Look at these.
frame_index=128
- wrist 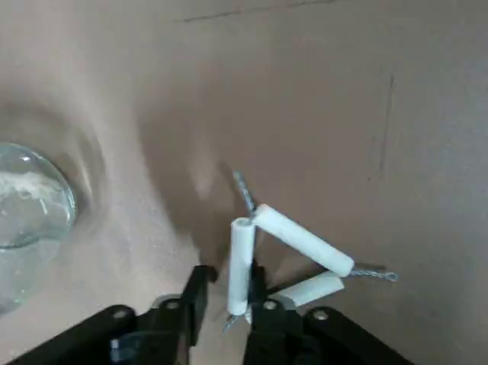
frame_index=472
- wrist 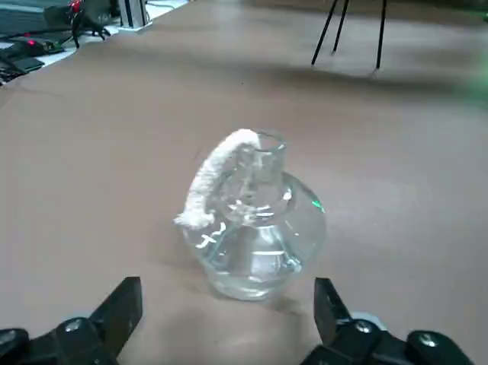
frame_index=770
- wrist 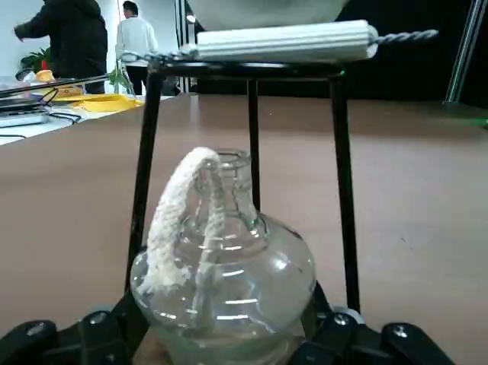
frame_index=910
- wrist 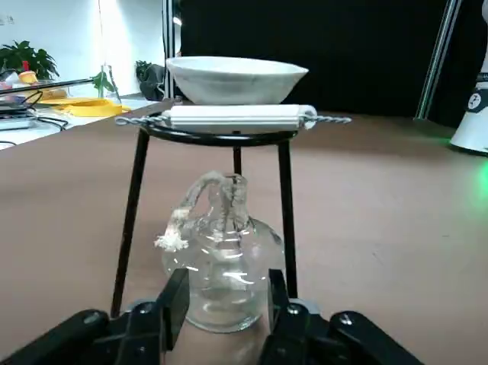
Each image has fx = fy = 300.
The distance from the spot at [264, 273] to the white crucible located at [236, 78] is 107 mm.
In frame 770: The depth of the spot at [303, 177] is 359 mm.
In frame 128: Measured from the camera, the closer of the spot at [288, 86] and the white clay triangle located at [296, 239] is the spot at [288, 86].
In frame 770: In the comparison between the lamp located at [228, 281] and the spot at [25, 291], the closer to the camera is the lamp located at [228, 281].
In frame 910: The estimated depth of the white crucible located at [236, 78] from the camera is 114 mm.
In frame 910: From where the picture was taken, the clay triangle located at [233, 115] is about 119 mm away.
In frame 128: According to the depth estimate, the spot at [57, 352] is 84 mm from the camera.
